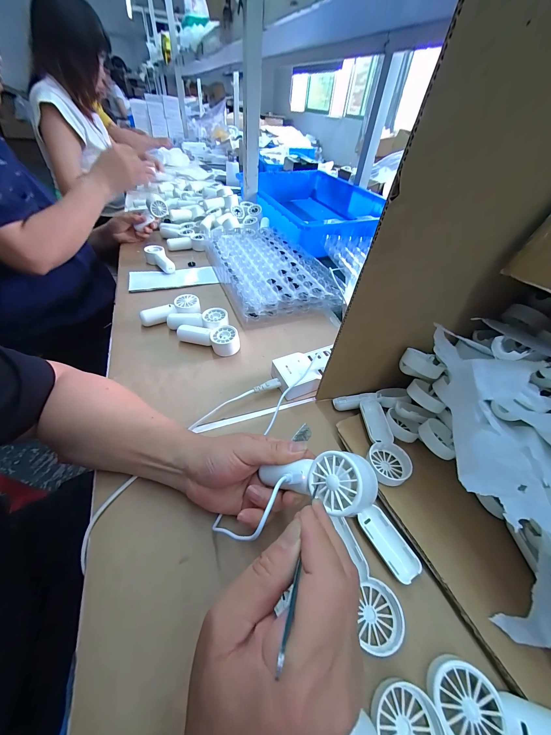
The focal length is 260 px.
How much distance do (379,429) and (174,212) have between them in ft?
2.66

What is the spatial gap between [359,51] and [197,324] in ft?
4.03

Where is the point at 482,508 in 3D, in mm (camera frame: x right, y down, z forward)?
(237, 162, 295)

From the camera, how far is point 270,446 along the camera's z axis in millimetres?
244

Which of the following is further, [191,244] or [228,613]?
[191,244]

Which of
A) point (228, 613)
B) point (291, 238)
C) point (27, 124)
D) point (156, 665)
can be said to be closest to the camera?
point (228, 613)

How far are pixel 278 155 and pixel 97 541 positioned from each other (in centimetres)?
207.5

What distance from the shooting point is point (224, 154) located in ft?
5.26

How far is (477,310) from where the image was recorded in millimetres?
301

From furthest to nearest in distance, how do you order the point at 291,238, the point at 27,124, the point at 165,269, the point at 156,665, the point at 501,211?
1. the point at 27,124
2. the point at 291,238
3. the point at 165,269
4. the point at 501,211
5. the point at 156,665

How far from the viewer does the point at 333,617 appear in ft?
0.37

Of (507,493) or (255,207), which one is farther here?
(255,207)

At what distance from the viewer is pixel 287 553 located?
0.14 m

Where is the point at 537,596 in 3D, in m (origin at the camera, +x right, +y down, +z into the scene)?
(0.217, 0.190, 0.213)

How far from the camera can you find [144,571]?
9.48 inches

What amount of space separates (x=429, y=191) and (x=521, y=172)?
0.258 ft

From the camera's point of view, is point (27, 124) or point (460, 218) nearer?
point (460, 218)

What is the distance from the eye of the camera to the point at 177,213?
30.00 inches

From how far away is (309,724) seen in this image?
101mm

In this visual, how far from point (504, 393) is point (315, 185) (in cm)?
129.4

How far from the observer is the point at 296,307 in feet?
1.70

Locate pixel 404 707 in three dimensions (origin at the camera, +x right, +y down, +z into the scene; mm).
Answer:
(97, 256, 193)

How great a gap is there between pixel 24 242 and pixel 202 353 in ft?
1.36
